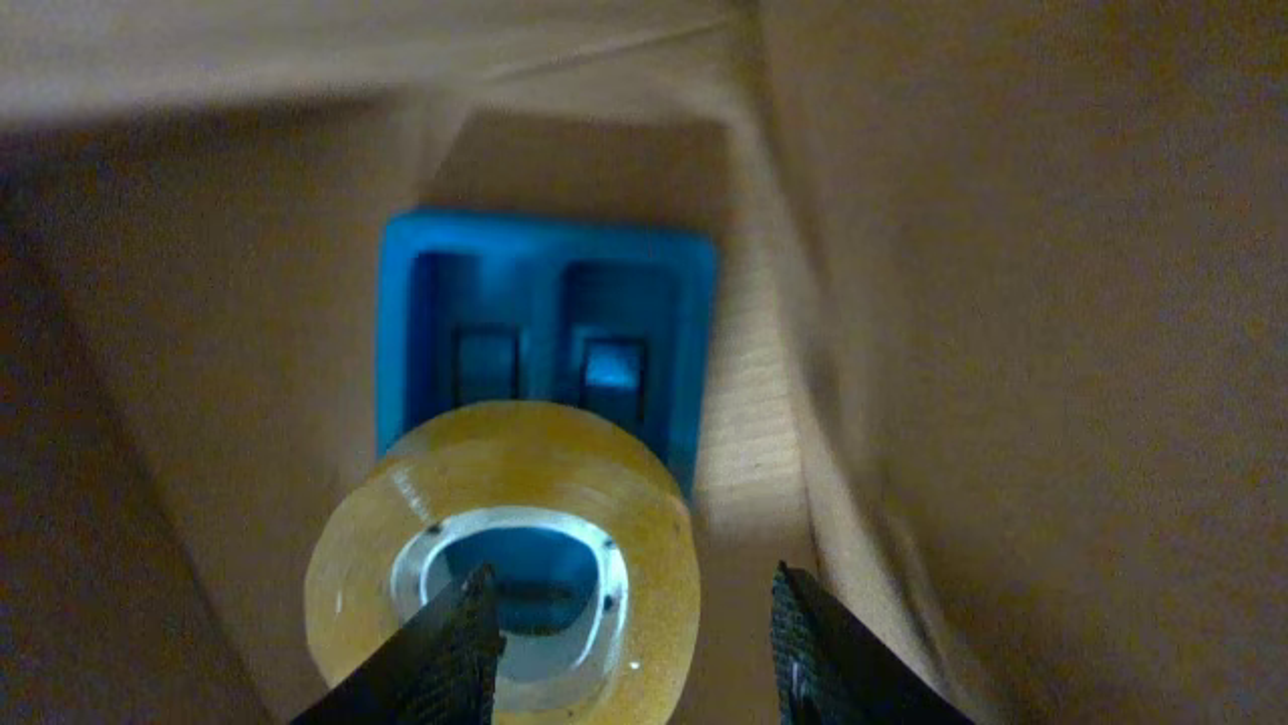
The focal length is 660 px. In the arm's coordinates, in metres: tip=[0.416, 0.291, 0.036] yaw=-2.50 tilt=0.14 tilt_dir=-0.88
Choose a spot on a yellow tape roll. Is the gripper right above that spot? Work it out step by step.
Yellow tape roll: pixel (498, 454)
Spot straight below the gripper: (637, 578)
Gap right in the image ≈ -0.021 m
Gap up in the image ≈ 0.020 m
Image right, in the arm's axes = (cos(yaw), sin(yaw)) = (cos(-2.50), sin(-2.50)) = (-0.801, -0.598)
Image up, in the arm's axes = (-sin(yaw), cos(yaw)) = (0.598, -0.801)
Move = gap right × image right + gap up × image up = -0.021 × (-0.801, -0.598) + 0.020 × (0.598, -0.801) = (0.029, -0.003) m
Goal = tip + move = (0.416, 0.291) + (0.029, -0.003) = (0.445, 0.288) m
Length of the move = √(0.029² + (-0.003)²) = 0.029 m
Lined up (within 0.02 m)? 0.029 ≥ 0.02, so no
